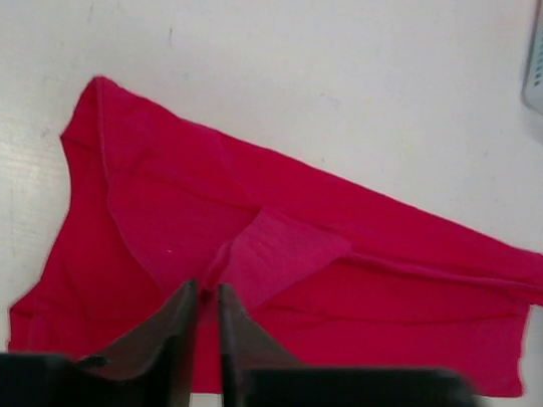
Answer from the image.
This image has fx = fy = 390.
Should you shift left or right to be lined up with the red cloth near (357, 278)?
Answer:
right
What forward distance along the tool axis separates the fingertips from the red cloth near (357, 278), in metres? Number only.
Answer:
0.164
